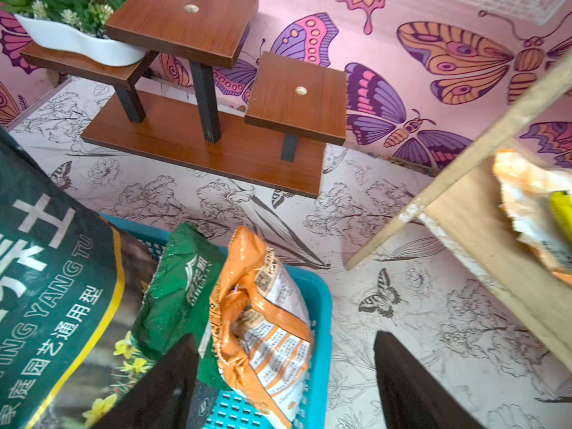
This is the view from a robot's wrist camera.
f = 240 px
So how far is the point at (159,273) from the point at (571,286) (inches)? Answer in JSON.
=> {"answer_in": 15.2}
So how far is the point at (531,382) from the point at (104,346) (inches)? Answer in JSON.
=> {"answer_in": 23.3}
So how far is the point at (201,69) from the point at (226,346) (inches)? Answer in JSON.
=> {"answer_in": 14.0}
